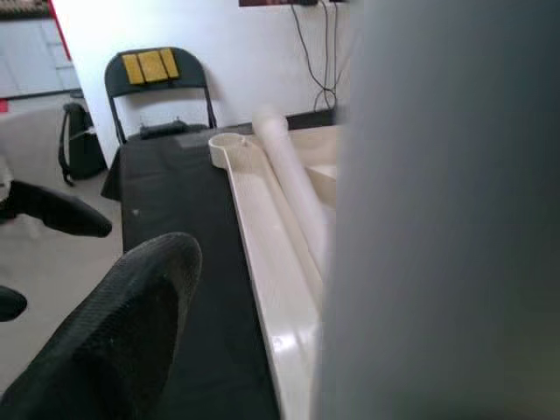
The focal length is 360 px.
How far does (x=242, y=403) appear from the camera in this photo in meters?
0.254

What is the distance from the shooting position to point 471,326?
8.1 centimetres

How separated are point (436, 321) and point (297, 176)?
13.79 inches

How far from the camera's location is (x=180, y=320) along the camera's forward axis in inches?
3.16

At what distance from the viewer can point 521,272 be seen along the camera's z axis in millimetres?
81

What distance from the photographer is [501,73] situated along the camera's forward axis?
6.2 cm

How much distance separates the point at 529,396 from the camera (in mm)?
83

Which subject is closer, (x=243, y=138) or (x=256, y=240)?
(x=256, y=240)

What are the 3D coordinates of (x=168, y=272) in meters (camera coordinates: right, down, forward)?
(-0.024, 0.014, 0.076)

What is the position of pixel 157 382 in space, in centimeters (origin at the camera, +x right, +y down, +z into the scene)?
(-2.4, 3.4, 6.9)

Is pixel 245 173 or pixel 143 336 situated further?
pixel 245 173

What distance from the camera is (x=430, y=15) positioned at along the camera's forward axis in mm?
70

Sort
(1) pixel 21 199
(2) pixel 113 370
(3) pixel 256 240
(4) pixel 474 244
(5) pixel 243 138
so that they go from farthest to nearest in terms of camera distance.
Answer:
(5) pixel 243 138 > (3) pixel 256 240 > (1) pixel 21 199 > (4) pixel 474 244 > (2) pixel 113 370

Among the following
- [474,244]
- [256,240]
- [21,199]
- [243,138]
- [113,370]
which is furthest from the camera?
[243,138]

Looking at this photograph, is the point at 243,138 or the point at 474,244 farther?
the point at 243,138

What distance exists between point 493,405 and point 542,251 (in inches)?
1.52

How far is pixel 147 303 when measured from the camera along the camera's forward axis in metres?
0.070

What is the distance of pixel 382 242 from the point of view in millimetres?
73

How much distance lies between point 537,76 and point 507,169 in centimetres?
2.2

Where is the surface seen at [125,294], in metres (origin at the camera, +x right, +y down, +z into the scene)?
(-0.029, 0.017, 0.067)

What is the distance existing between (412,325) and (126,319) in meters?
0.057

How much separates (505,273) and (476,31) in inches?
2.06

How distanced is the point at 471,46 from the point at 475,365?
2.76 inches
